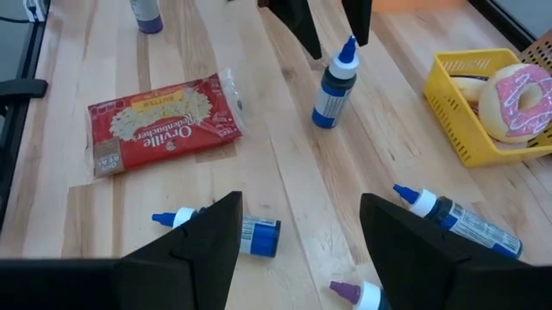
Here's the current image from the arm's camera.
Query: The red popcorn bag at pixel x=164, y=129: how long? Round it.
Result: around 0.17 meters
